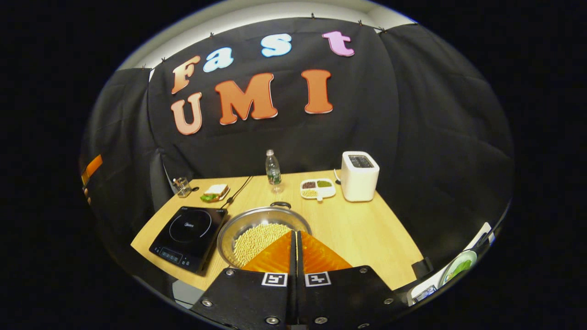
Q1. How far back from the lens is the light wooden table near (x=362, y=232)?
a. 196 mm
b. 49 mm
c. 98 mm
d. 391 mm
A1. d.

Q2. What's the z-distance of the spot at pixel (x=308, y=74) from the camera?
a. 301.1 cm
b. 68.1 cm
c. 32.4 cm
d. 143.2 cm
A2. b.

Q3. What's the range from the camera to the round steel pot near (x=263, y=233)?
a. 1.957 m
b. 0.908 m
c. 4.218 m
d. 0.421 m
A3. d.

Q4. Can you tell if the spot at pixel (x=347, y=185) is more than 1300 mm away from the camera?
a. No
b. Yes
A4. a.

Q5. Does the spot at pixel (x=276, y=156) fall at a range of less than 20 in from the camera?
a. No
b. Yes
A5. a.

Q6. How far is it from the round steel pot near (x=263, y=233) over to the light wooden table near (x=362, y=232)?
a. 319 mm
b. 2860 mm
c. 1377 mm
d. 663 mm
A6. a.

